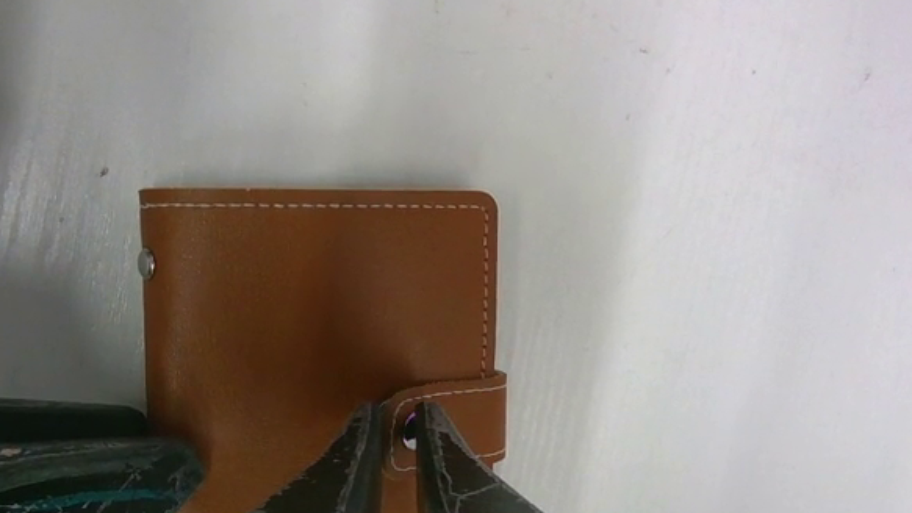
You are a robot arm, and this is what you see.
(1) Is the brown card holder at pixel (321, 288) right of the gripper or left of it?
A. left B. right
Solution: A
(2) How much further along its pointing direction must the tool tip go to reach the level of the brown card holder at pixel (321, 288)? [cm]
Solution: 2.3 cm
